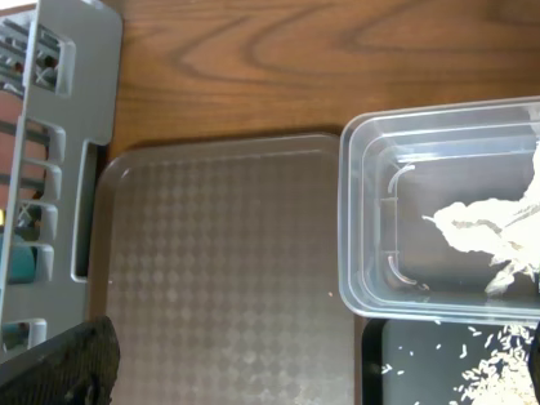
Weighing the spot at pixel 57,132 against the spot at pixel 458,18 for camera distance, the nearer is the spot at pixel 458,18.
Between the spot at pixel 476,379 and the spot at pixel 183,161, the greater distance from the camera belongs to the spot at pixel 183,161.
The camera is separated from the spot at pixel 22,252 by 42 cm.
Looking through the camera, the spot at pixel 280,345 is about 38 cm away.
